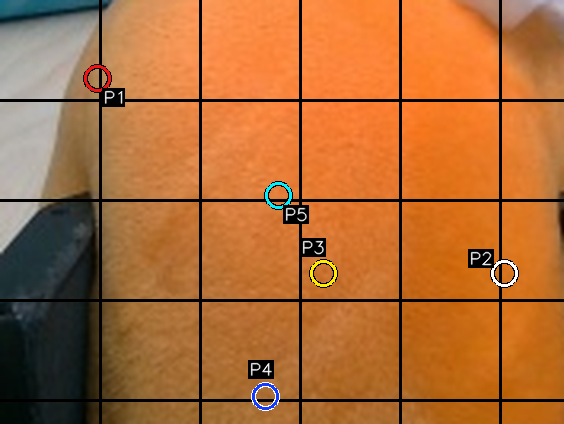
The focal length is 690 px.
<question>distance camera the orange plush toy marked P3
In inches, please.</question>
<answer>The distance from the camera to the orange plush toy marked P3 is 3.0 in.</answer>
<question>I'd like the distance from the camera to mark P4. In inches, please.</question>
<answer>Looking through the camera, mark P4 is about 2.9 in away.</answer>
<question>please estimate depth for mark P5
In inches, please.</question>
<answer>Measured from the camera, mark P5 is 3.1 in away.</answer>
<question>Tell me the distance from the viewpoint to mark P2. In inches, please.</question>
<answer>The picture puts mark P2 at a depth of 3.2 in.</answer>
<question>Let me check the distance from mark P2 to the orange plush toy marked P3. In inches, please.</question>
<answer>Measured in 3D, the distance from mark P2 to the orange plush toy marked P3 is 0.8 in.</answer>
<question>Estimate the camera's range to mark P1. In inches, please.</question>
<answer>Mark P1 is at a depth of 3.4 in.</answer>
